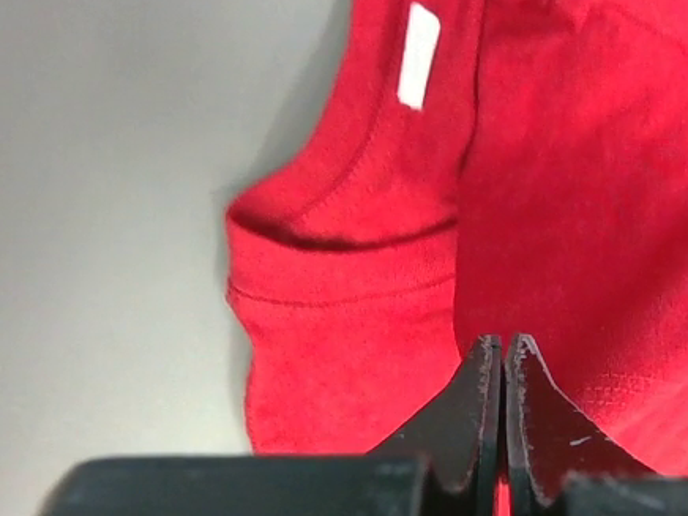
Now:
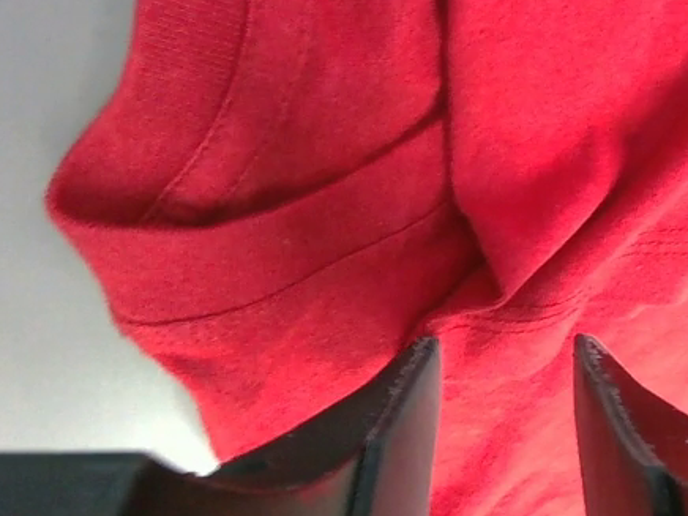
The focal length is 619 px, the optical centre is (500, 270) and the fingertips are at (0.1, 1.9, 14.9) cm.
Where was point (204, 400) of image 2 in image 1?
[259, 357]
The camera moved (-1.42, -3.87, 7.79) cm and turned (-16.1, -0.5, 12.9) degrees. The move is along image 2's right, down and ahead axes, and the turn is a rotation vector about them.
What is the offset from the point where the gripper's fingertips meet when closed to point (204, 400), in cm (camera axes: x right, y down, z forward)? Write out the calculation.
Same point in image 1: (259, 357)
Lens distortion: small
Without the rotation = (259, 357) rotated by (16.1, 0.5, -12.9) degrees = (274, 234)
Parallax in y = 234 - 400 = -166 px
Pixels from centre = 234 - 270 = -36 px
Depth = (focal length · move down - pixels from centre · move ahead) / parallax = (619 · (-3.87) - (-36) · 7.79) / (-166) = (-2395.53 - (-280.44)) / (-166) = -2115.09 / (-166) = 12.7 cm
Right of the camera = (x - centre x) · depth / focal length = (204 - 500) · 12.7 / 619 = -6.1 cm
Down from the camera = (y - centre y) · depth / focal length = (400 - 270) · 12.7 / 619 = 2.7 cm
From the fingertips = (right, down, depth) - fingertips = (-6.1, 2.7, 12.7) - (0.1, 1.9, 14.9) = (-6.2, 0.8, -2.2) cm
Between the fingers? no
